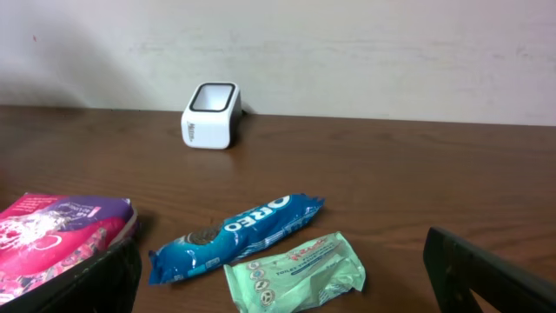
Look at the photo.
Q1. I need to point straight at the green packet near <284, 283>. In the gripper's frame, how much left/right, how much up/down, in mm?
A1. right 7 mm; down 124 mm

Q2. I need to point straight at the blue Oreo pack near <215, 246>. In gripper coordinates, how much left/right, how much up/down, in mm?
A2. left 60 mm; down 123 mm

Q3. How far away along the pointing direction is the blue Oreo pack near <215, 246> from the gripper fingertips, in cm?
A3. 14.0 cm

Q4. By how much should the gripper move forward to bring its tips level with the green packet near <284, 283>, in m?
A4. 0.098 m

